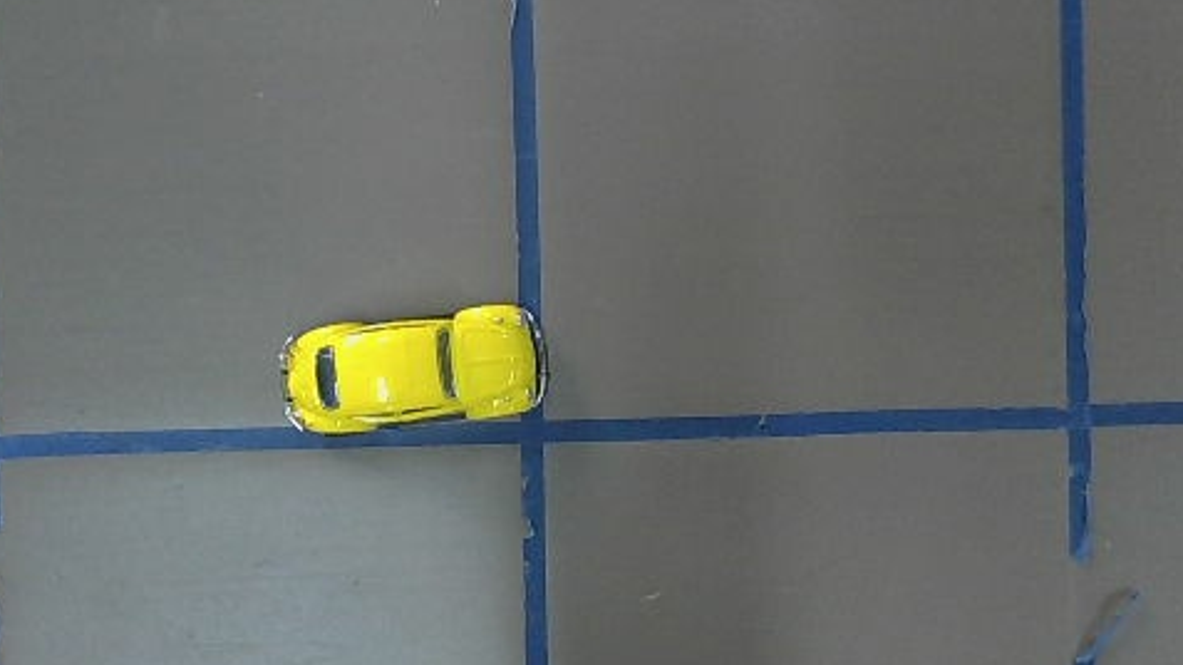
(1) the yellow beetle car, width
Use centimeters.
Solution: Around 4.3cm.
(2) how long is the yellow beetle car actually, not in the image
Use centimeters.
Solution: Around 11.2cm.
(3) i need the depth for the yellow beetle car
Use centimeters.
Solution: Around 46.8cm.
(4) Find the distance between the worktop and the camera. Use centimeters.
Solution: Around 50.6cm.
